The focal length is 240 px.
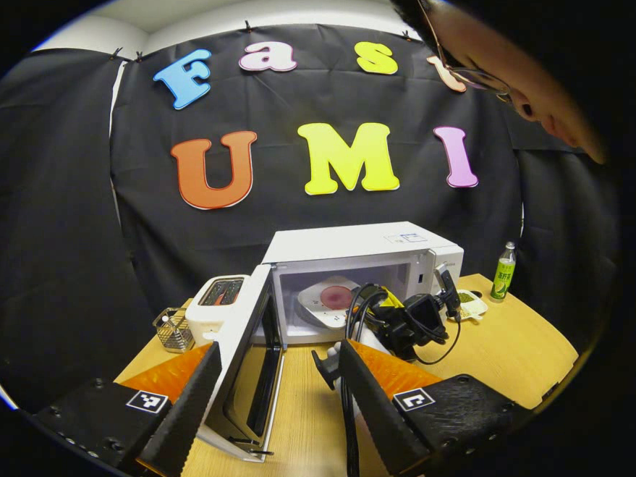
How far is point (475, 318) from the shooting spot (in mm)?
472

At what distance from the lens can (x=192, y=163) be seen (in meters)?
0.653

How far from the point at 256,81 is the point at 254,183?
45.2cm

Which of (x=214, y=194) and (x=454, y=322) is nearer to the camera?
(x=454, y=322)

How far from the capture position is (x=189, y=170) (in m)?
0.654

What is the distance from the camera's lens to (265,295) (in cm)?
32.8

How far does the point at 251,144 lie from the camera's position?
26.99 inches

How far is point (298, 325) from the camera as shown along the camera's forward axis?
0.495 metres

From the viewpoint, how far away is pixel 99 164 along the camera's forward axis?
1.566 ft

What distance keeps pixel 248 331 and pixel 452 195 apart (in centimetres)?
87.3

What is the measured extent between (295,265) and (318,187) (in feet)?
1.444

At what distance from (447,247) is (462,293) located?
336 millimetres

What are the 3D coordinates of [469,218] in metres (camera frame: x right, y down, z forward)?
(0.626, -0.099, 0.802)

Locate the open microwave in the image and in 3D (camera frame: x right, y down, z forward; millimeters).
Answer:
(362, 251), at (82, 26, 415)

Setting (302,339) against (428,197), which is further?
(428,197)

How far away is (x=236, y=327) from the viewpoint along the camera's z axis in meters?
0.207

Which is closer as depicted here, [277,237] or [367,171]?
[277,237]

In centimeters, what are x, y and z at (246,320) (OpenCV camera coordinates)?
(-7.4, 9.8, 22.2)
